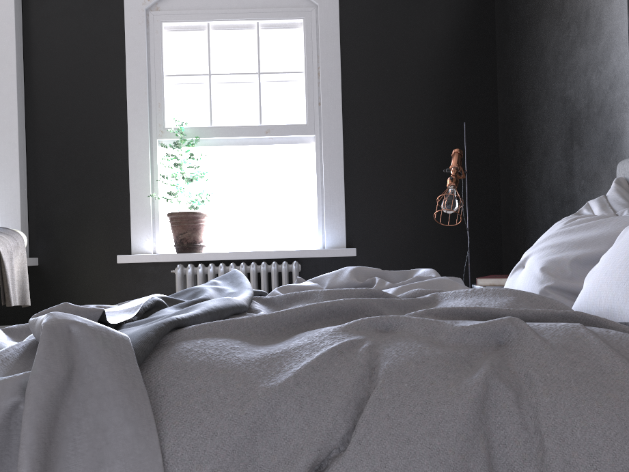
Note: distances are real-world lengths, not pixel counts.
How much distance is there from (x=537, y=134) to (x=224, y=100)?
8.53ft

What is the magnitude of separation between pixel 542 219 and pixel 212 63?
3035mm

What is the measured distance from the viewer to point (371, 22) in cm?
540

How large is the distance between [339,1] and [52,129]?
109 inches

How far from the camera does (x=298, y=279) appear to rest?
269 cm

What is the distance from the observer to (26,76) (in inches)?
212

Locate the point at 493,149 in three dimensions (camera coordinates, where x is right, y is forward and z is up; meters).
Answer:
(1.59, 5.37, 0.77)

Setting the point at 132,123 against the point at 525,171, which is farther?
the point at 132,123

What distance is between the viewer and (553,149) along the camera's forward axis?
13.7ft

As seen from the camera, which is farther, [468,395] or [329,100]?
[329,100]

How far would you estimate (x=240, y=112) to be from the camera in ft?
17.4

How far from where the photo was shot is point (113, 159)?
17.6ft

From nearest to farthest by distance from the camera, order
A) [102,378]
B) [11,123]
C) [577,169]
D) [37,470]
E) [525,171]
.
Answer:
1. [37,470]
2. [102,378]
3. [577,169]
4. [525,171]
5. [11,123]

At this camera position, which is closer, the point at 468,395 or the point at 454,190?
the point at 468,395

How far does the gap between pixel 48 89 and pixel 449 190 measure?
3660 millimetres

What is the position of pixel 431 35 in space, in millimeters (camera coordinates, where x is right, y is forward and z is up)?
(1036, 5402, 1779)

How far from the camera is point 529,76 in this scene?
4596 millimetres

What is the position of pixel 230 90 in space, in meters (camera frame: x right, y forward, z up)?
(-0.73, 5.30, 1.26)

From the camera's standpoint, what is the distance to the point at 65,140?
5.37 metres

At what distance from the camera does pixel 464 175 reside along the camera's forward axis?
4163 millimetres

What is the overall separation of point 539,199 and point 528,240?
15.4 inches

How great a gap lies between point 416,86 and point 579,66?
71.8 inches

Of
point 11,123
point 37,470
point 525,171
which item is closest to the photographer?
point 37,470
